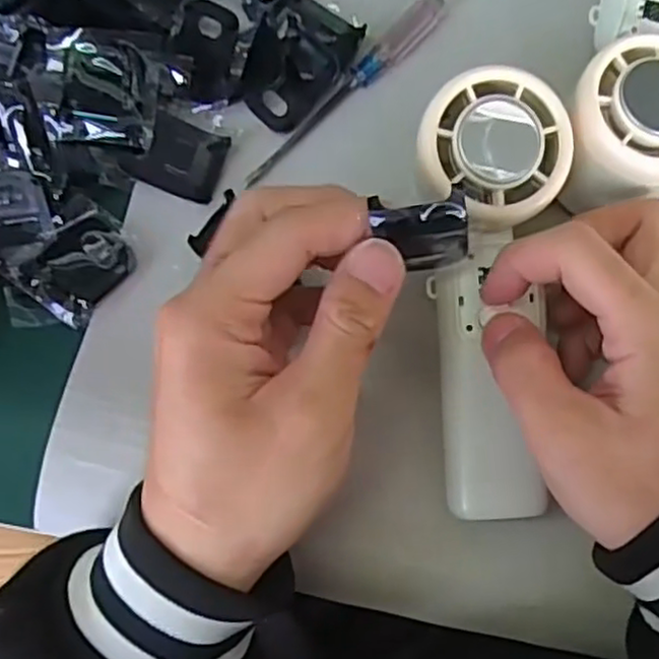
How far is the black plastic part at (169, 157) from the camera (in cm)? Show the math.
Opposite edges: (118, 156), (213, 195)
Physical size ≈ 4.2 cm
Size in pixels = √((213 - 118)² + (195 - 156)²) = 103 px
Focal length ≈ 700 px
Distance from the camera = focal length × physical size / size in pixels = 700 × 4.2 / 103 = 28.5 cm
